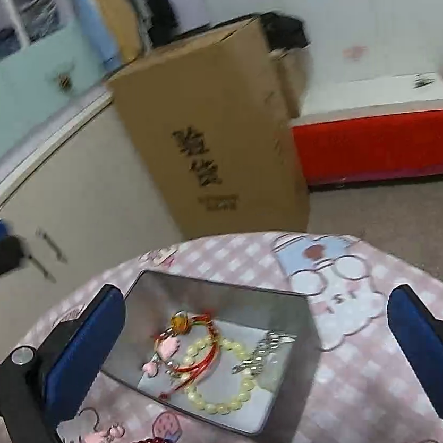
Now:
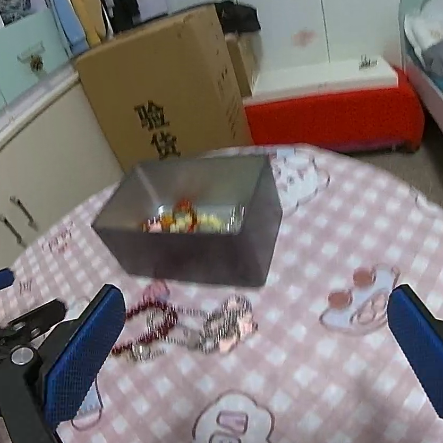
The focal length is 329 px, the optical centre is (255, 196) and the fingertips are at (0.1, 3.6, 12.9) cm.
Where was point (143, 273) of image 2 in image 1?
[154, 397]
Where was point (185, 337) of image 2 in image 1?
out of view
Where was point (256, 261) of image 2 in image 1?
[283, 417]
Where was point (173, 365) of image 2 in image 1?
out of view
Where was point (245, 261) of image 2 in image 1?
[269, 417]
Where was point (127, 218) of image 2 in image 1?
[141, 316]
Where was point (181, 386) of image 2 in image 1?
out of view
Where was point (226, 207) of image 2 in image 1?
[253, 330]
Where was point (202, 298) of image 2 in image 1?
out of view
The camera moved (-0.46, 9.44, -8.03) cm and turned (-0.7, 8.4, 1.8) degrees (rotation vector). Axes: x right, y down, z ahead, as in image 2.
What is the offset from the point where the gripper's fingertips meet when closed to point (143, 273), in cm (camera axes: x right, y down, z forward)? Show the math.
Match in image 1: (154, 397)
Lens distortion: too large to triangulate
Estimated depth ~ 28.4 cm
Right of the camera ~ -10.2 cm
Down from the camera ~ 7.0 cm
Offset = (right, down, depth) - fingertips = (-10.2, 7.0, 28.4) - (0.1, 3.6, 12.9) = (-10.3, 3.4, 15.5) cm
Between the fingers? no
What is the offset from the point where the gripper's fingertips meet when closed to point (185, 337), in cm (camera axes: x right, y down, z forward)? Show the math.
Match in image 1: out of view, so can't triangulate
Estimated depth ~ 23.2 cm
Right of the camera ~ -5.3 cm
Down from the camera ~ 10.8 cm
Offset = (right, down, depth) - fingertips = (-5.3, 10.8, 23.2) - (0.1, 3.6, 12.9) = (-5.4, 7.2, 10.3) cm
Between the fingers? no
